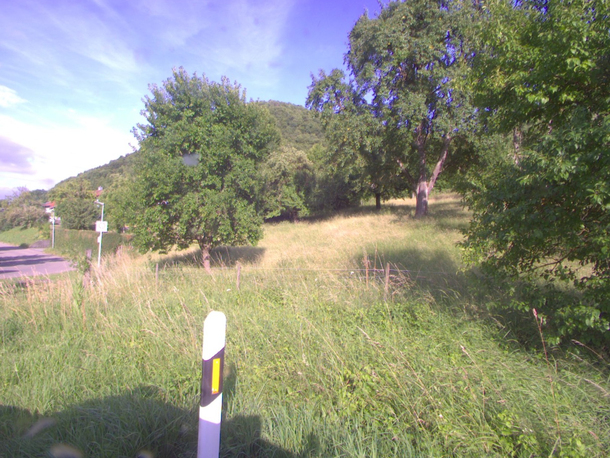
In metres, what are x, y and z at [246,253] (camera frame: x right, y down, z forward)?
(-3.73, 1.46, 23.61)

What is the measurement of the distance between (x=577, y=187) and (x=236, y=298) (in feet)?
18.4

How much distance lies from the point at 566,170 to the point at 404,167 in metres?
24.3

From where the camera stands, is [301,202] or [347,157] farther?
[301,202]

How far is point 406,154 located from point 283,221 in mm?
19800

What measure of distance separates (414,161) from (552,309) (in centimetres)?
2293

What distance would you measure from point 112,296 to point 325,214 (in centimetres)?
3502

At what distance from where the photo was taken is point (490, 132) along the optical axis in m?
5.71

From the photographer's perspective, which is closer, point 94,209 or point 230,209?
point 230,209

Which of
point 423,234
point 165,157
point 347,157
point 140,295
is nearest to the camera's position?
point 140,295

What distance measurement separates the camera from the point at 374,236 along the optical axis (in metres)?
20.4

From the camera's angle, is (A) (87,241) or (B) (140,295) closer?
(B) (140,295)

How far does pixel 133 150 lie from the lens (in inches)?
523

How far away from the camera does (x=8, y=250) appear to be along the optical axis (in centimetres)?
4172

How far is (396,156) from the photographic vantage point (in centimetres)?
2736

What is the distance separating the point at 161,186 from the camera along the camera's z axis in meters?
12.2

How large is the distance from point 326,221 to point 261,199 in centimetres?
1926

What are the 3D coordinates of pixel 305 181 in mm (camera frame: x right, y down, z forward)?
(56, -4467, 36886)

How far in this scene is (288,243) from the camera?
82.4ft

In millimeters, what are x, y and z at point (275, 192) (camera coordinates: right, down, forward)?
(-2922, -3523, 37595)

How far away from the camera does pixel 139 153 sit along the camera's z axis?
13365mm

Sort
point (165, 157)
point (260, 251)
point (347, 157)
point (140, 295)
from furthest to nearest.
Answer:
point (347, 157) > point (260, 251) > point (165, 157) > point (140, 295)

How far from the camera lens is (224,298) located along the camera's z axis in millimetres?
7530
